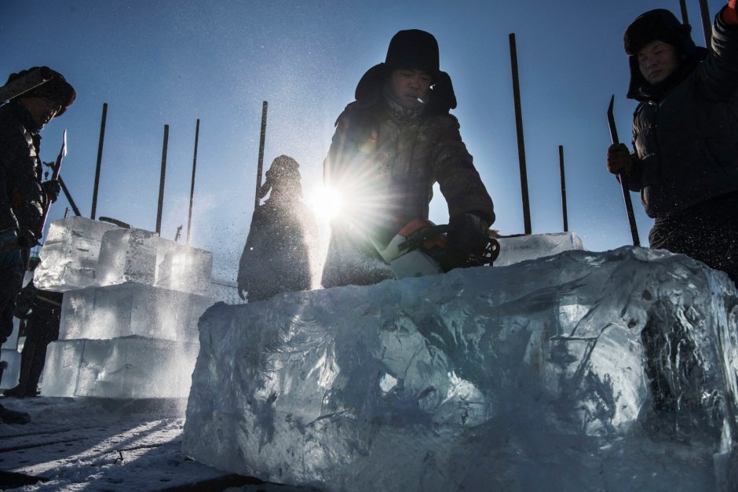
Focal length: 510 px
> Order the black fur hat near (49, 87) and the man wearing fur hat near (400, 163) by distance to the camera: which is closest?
Going with the man wearing fur hat.
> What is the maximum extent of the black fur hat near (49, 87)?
About 33 centimeters.
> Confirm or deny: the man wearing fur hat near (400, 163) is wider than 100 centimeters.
nope
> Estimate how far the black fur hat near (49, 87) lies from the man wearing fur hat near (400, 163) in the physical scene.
About 173 centimeters apart.
